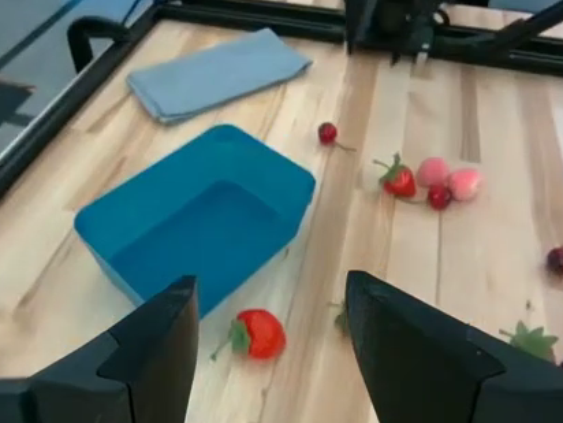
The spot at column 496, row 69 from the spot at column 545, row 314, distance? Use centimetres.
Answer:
39 centimetres
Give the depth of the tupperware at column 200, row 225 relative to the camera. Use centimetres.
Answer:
44 centimetres
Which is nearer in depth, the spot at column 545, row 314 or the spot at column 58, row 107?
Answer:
The spot at column 545, row 314
